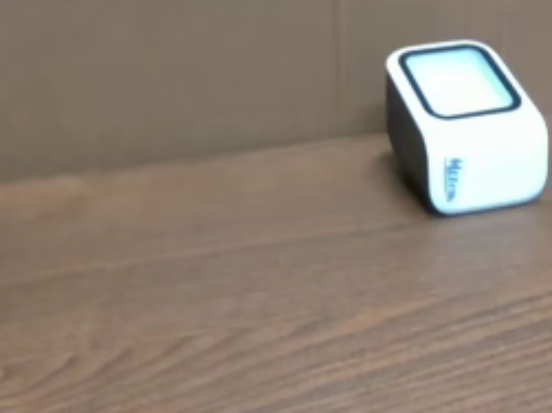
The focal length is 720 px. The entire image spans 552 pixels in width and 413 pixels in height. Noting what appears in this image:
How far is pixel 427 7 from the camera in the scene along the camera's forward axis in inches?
24.13

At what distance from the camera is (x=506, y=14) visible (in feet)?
2.048

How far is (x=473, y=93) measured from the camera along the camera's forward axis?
1.669 feet

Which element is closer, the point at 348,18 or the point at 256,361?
the point at 256,361

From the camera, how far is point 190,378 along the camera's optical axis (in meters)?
0.368

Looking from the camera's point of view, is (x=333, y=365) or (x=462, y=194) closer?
(x=333, y=365)

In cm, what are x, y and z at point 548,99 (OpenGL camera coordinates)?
(25.4, 9.9, -66.5)

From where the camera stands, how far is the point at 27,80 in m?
0.597

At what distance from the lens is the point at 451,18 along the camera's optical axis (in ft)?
2.033

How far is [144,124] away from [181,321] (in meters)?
0.260

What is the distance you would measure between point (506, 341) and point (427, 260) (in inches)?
3.52

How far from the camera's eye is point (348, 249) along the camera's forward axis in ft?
1.543

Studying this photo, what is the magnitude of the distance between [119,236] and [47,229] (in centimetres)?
6.1

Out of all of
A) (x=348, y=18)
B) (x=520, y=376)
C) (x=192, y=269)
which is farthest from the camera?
(x=348, y=18)

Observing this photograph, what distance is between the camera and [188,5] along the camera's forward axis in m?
0.587

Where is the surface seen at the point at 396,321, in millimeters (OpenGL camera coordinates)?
(68, -65, -398)

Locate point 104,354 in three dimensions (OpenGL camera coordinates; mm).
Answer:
(-94, -82, -392)

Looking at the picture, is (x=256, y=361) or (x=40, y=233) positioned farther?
(x=40, y=233)

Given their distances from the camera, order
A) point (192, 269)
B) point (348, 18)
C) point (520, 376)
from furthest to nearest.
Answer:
point (348, 18)
point (192, 269)
point (520, 376)

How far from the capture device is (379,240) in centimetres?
47.9

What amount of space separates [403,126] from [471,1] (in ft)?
0.539

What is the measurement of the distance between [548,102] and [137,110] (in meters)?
0.377

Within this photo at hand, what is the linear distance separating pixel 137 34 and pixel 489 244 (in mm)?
328
